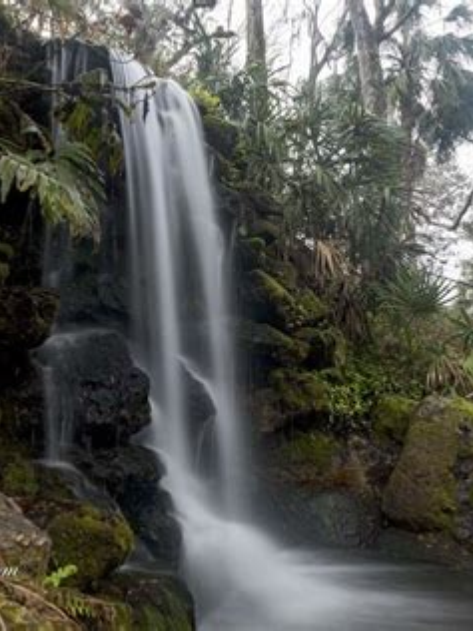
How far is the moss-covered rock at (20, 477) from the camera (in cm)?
459.0
